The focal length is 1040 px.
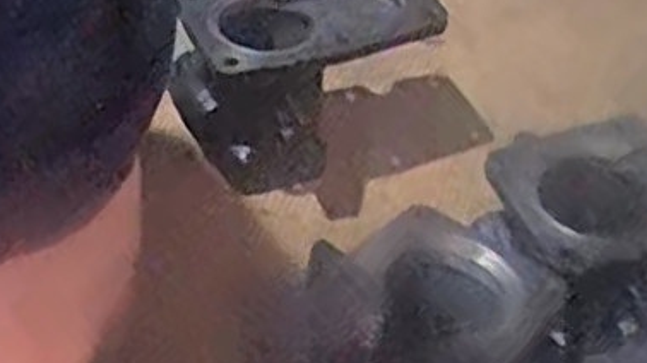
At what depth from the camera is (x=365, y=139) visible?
33.48 inches

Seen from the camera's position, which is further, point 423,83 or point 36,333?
point 423,83

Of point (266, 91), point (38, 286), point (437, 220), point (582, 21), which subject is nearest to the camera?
point (38, 286)

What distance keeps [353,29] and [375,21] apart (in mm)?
18

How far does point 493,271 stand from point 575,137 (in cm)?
13.2

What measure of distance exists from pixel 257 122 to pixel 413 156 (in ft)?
0.45

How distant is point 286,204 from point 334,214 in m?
0.04

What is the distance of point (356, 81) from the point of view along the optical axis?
88.7cm

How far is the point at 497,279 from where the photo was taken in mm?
615

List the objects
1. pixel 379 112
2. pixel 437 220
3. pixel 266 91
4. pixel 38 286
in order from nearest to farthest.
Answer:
pixel 38 286 < pixel 437 220 < pixel 266 91 < pixel 379 112

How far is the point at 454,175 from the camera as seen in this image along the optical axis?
82.2 cm

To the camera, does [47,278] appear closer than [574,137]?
Yes

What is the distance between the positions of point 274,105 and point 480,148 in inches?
6.94

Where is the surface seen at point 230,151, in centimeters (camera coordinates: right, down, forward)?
(-7.3, -2.3, 80.6)

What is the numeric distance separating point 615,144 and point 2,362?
0.51 m

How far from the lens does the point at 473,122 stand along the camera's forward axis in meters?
0.89

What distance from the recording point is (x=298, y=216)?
2.652ft

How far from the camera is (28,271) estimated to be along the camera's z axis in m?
0.27

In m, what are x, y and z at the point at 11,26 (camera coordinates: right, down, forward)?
(-0.076, -0.038, 0.248)

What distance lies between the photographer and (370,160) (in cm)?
83.9

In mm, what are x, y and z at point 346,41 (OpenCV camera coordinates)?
(17, -105, 784)

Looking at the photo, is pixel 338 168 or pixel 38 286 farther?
pixel 338 168

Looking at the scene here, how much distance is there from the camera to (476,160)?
829 millimetres
